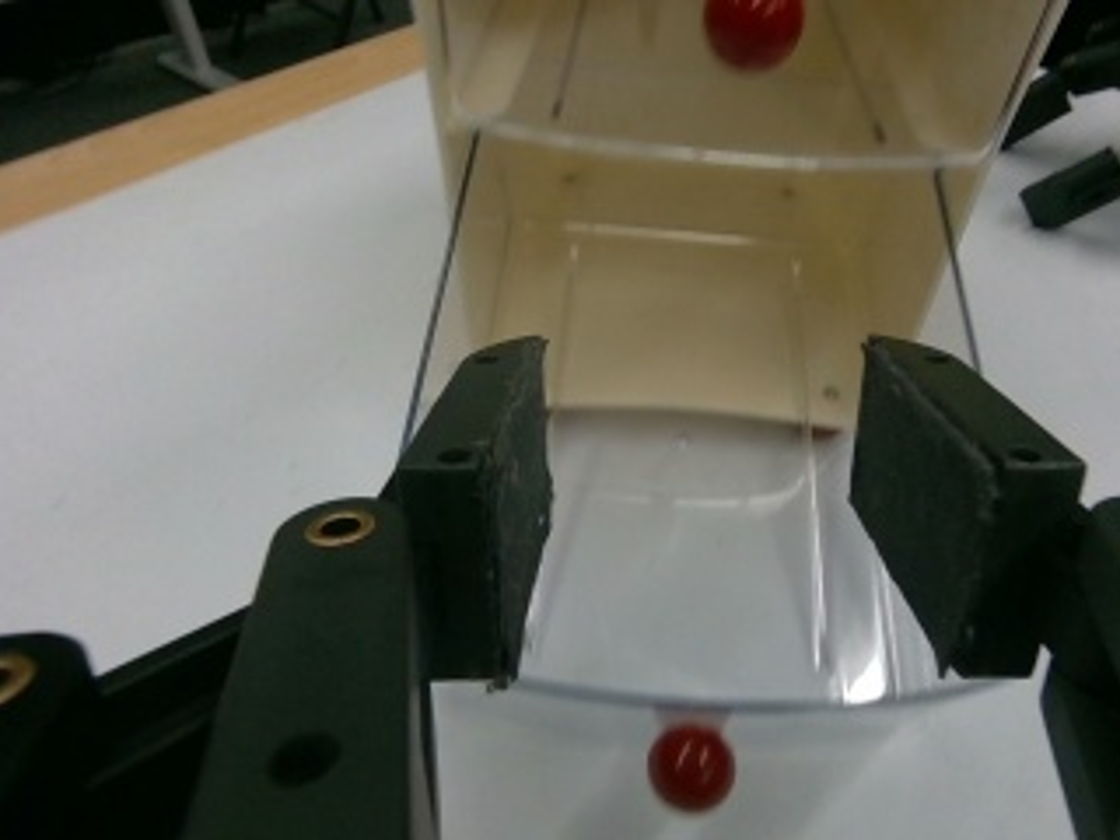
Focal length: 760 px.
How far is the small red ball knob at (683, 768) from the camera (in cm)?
14.5
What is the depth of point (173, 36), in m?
1.983
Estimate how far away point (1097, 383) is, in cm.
28.2
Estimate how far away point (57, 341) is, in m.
0.263
